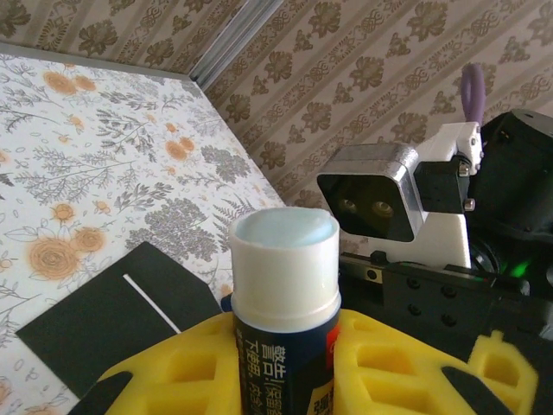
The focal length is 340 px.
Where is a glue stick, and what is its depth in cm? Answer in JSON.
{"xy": [285, 300], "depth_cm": 6.6}
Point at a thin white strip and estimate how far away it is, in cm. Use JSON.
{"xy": [127, 278], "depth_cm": 36.3}
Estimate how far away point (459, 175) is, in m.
0.137
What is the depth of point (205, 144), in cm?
64.1
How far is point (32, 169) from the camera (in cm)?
35.7
